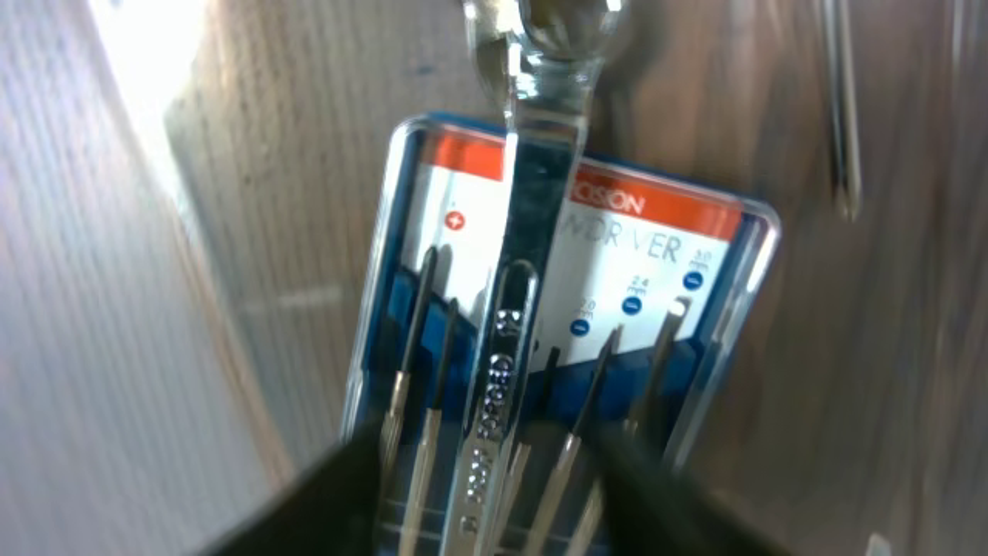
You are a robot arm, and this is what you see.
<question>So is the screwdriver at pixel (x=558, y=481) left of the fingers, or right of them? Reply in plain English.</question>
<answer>Going by the photo, right.</answer>
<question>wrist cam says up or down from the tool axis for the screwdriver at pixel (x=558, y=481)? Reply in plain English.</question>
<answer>The answer is down.</answer>
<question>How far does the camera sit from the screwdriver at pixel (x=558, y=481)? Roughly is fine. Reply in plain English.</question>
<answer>The depth is 12 cm.</answer>
